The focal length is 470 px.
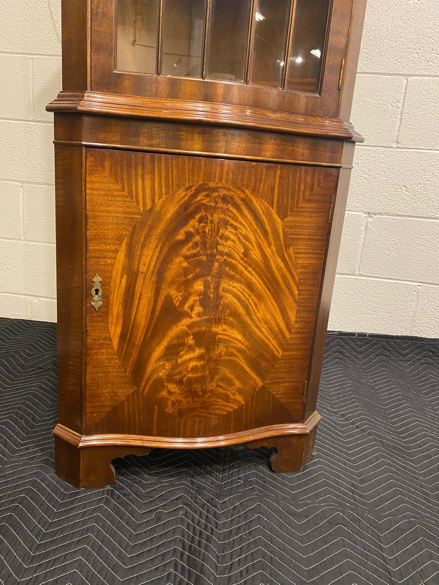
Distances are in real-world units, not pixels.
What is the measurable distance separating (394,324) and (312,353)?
0.96 m

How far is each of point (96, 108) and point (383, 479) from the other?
3.66 feet

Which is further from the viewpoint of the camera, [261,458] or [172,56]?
[261,458]

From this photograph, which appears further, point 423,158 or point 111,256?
point 423,158

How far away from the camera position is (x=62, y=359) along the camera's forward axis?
1.05 m

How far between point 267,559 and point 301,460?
1.03 ft

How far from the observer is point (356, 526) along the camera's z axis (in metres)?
1.04

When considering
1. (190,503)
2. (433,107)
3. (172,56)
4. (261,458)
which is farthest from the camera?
(433,107)

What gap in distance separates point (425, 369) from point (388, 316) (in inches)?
9.9

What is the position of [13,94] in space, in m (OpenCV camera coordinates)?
(-0.79, -0.76, 1.79)

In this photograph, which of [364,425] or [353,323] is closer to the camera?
[364,425]

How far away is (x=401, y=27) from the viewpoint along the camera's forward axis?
1.67 m

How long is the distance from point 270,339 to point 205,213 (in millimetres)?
334

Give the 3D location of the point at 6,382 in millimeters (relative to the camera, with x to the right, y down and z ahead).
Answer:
(-709, 298, 1547)

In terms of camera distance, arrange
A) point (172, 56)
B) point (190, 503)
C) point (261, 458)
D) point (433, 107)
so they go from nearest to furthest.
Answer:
point (172, 56) < point (190, 503) < point (261, 458) < point (433, 107)

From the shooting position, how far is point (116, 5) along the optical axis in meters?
0.85

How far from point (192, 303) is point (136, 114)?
395mm

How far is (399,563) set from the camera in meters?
0.95

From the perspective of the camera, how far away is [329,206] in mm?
1062

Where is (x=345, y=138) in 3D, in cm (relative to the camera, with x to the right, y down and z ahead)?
(27, -34, 101)

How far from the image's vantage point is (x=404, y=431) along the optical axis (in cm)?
146

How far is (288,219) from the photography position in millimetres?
1030

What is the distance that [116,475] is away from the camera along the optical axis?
45.0 inches
